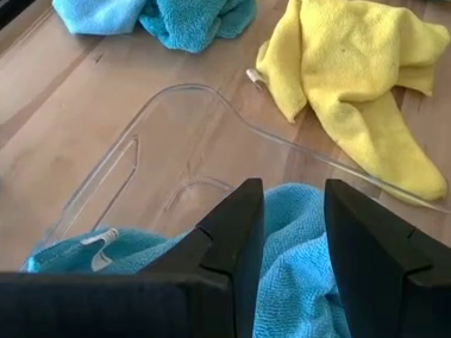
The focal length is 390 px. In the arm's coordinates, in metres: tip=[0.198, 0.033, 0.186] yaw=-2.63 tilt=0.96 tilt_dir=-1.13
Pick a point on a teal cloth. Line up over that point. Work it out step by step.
Teal cloth: at (299, 307)
Where the gripper would land: (252, 319)
Error right in the image ≈ 0.026 m
Error up in the image ≈ -0.001 m
Image right, in the arm's axes = (cos(yaw), sin(yaw)) = (cos(-2.63), sin(-2.63)) = (-0.872, -0.490)
Image up, in the arm's axes = (-sin(yaw), cos(yaw)) = (0.490, -0.872)
Move = error right × image right + error up × image up = 0.026 × (-0.872, -0.490) + (-0.001) × (0.490, -0.872) = (-0.023, -0.012) m
Target = tip + move = (0.198, 0.033) + (-0.023, -0.012) = (0.175, 0.021) m
Distance to move = √((-0.023)² + (-0.012)²) = 0.026 m
Lined up before the move (within 0.02 m)? 0.026 ≥ 0.02, so no
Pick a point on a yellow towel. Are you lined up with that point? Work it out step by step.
Yellow towel: at (349, 49)
Where the gripper would land: (252, 319)
Error right in the image ≈ 0.090 m
Error up in the image ≈ 0.238 m
Image right, in the arm's axes = (cos(yaw), sin(yaw)) = (cos(-2.63), sin(-2.63)) = (-0.872, -0.490)
Image up, in the arm's axes = (-sin(yaw), cos(yaw)) = (0.490, -0.872)
Move = error right × image right + error up × image up = 0.090 × (-0.872, -0.490) + 0.238 × (0.490, -0.872) = (0.038, -0.252) m
Target = tip + move = (0.198, 0.033) + (0.038, -0.252) = (0.236, -0.219) m
Distance to move = √(0.038² + (-0.252)²) = 0.255 m
Lined up (within 0.02 m)? 0.255 ≥ 0.02, so no
